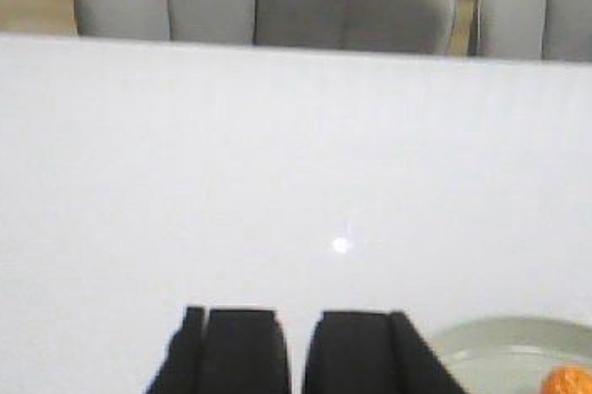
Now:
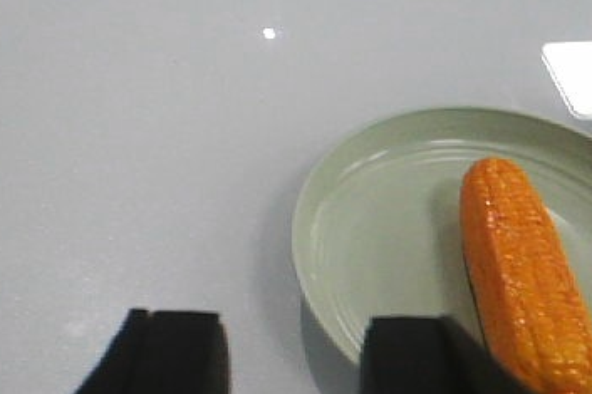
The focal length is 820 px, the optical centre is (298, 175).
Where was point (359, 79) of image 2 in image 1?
[444, 286]
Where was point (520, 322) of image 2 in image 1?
out of view
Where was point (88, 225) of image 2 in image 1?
out of view
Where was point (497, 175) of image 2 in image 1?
[574, 382]
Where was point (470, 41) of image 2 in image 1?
[549, 260]
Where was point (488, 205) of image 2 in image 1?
out of view
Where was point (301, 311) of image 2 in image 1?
out of view
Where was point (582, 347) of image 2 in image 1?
out of view
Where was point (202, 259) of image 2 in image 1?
out of view
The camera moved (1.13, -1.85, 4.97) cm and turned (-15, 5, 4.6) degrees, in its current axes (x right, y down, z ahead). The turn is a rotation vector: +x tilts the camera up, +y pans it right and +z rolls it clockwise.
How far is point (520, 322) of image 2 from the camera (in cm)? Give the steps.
Same point in image 1: out of view, so can't triangulate
Depth by eye ≈ 33.4 cm
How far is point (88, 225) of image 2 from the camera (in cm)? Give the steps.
Same point in image 1: out of view, so can't triangulate
Depth by eye ≈ 41.4 cm
